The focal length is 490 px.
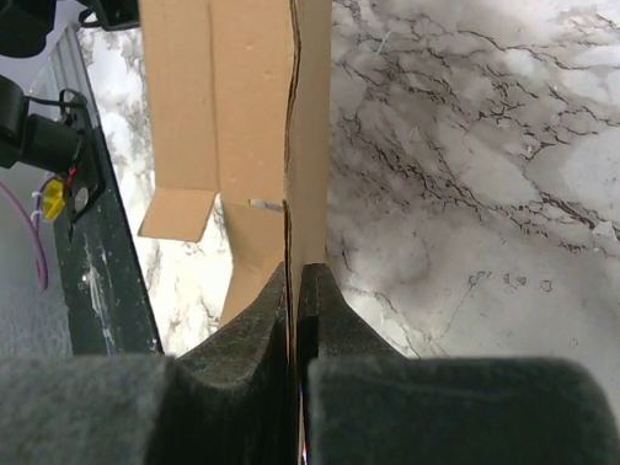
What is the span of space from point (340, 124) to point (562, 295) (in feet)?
0.613

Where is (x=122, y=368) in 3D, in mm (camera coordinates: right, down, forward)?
(-13, 9, 35)

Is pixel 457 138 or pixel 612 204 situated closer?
pixel 612 204

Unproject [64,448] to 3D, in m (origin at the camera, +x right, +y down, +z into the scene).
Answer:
(-0.016, 0.014, 0.031)

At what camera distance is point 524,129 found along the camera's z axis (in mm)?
255

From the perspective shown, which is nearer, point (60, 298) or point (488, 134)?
point (488, 134)

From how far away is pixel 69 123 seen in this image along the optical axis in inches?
25.59

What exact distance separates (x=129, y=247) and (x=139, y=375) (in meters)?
0.493

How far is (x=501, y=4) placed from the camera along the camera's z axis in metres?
0.279

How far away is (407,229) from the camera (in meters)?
0.289

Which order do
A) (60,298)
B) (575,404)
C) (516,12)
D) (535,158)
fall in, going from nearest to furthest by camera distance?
(575,404) < (535,158) < (516,12) < (60,298)

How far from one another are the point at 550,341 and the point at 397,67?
19.6 cm

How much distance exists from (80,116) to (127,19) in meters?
0.361

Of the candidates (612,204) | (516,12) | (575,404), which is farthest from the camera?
(516,12)

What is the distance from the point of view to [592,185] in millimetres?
228

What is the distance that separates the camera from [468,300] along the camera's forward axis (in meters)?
0.256

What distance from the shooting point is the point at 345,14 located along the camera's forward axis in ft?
1.198

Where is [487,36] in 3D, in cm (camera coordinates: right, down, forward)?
(10.7, -11.8, 28.1)

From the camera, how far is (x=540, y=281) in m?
0.235

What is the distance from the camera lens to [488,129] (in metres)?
0.268

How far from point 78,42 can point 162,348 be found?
558 mm

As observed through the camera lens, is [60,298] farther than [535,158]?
Yes

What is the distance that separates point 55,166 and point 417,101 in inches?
19.00
